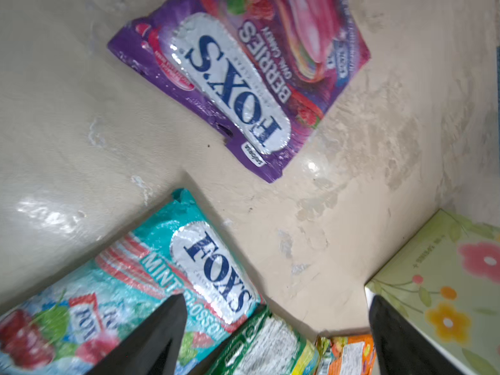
Q1. In a frame centered on the teal packet at (121,281) with image x pointing right, is the x coordinate of the purple packet at (247,75) negative or positive?
(A) negative (B) positive
A1. B

Q2. To push the teal packet at (121,281) away from the purple packet at (247,75), should I put my hand on the left or right side of the teal packet at (121,281), as seen from the camera?
(A) left (B) right
A2. B

